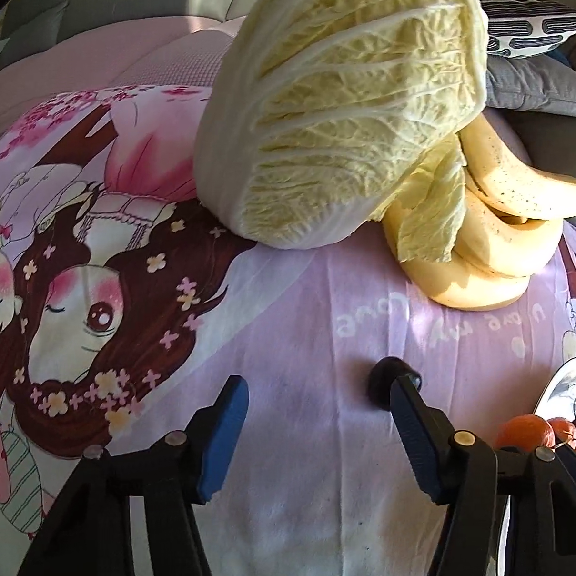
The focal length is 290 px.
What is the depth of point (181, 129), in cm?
21.1
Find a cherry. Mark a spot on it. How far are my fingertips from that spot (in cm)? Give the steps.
Where the fingertips would meet: at (316, 383), depth ≈ 13.1 cm
Cherry: at (383, 380), depth ≈ 15.0 cm
Ahead = object depth − fingertip depth = 15.0 − 13.1 = 1.9 cm
Right of the fingertips ≈ 3.6 cm
Down from the fingertips ≈ 0.4 cm
Total distance = √(ahead² + right² + down²) = √(1.9² + 3.6² + 0.4²) = 4.1 cm
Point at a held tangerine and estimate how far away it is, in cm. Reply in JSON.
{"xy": [523, 430], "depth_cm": 11.2}
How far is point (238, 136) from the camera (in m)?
0.10
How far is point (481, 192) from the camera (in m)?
0.14
